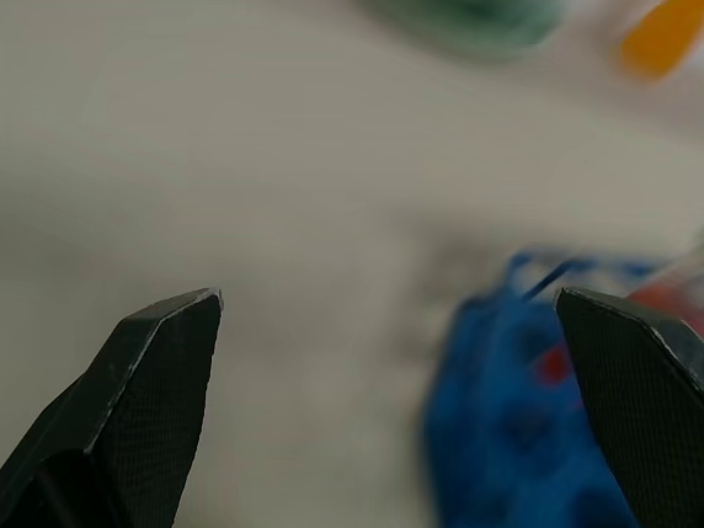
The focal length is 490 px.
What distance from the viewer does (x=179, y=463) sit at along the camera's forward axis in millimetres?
76

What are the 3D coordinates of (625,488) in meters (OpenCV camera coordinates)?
(0.044, 0.036, 0.077)

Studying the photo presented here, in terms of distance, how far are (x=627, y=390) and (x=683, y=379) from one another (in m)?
0.013

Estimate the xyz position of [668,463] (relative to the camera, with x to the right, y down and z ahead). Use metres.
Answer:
(0.044, 0.028, 0.067)

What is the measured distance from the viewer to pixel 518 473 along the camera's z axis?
159mm

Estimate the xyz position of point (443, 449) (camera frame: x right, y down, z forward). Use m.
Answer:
(0.035, 0.072, 0.186)

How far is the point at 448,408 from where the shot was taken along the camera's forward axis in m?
0.192

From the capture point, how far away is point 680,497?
6.5cm

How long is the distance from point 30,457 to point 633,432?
0.277 feet

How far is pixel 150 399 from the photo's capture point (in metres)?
0.067

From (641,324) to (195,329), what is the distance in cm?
7.4

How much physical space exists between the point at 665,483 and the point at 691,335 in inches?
0.85

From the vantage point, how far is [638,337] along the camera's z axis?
0.074 meters

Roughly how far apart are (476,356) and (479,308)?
0.095 feet

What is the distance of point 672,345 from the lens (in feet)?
0.226

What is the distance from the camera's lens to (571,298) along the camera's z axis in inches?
3.81

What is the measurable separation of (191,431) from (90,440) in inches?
1.11

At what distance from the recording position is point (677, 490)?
0.066 metres
